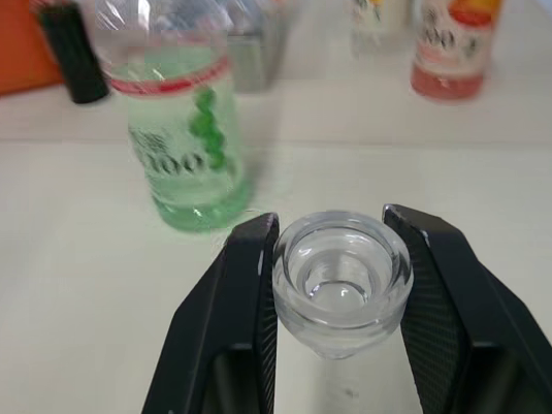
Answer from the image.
what depth is the surface at (271, 69) at
I need it in meters.
Approx. 0.438 m.
Depth to the surface at (190, 189), please. I need it in meters.
Approx. 0.244 m.
Which is nearer to us in this shot, the surface at (242, 172) or the surface at (60, 30)?
The surface at (242, 172).
